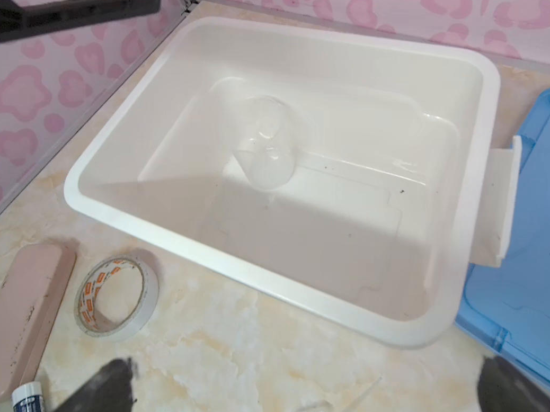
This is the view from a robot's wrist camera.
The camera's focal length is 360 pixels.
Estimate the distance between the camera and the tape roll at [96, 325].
41.9 cm
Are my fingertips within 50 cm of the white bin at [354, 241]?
yes
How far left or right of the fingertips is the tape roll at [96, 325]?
24.0 cm to the left
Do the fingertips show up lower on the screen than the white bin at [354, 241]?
yes
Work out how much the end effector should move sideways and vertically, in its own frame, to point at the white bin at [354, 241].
6.3 cm to the right, 16.4 cm down
